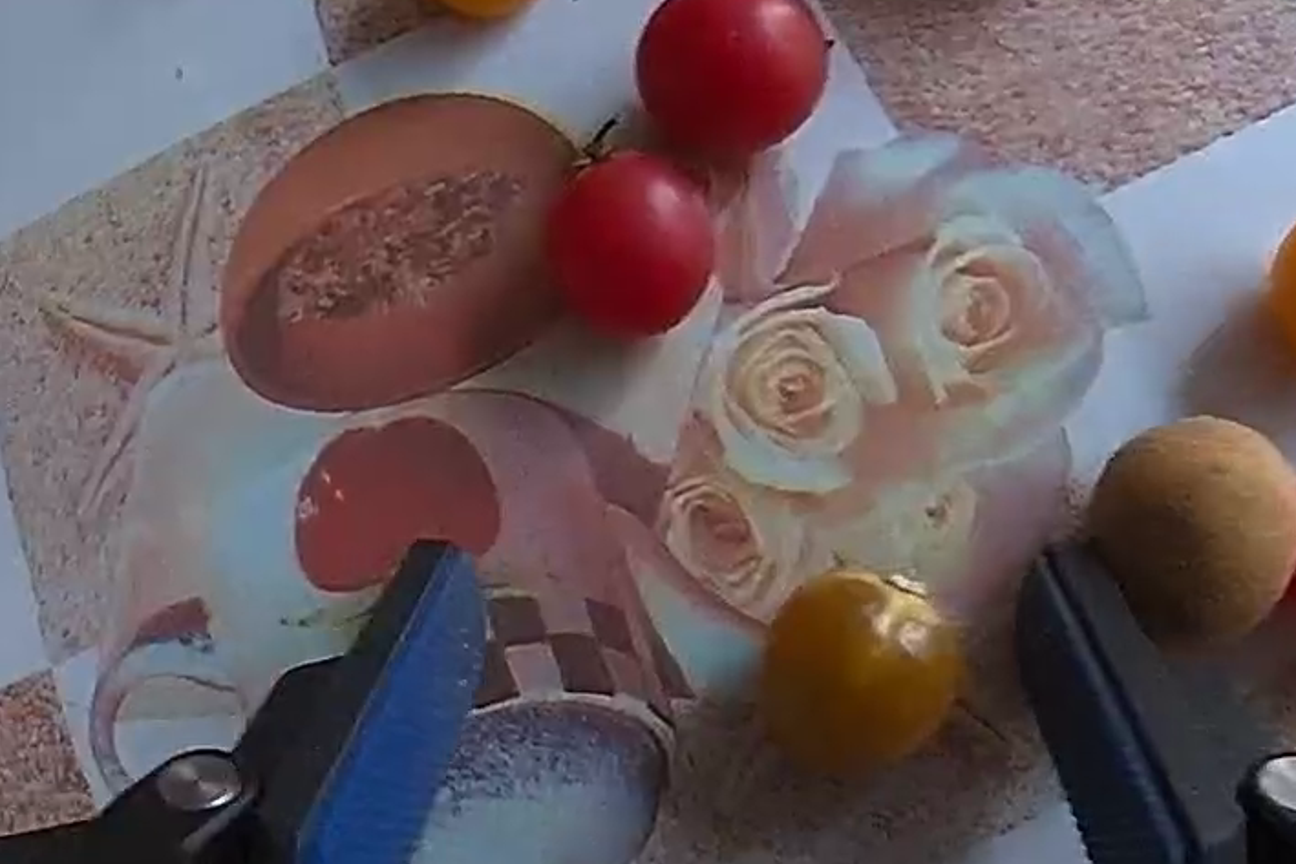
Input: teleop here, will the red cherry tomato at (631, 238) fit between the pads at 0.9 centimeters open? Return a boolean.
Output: False
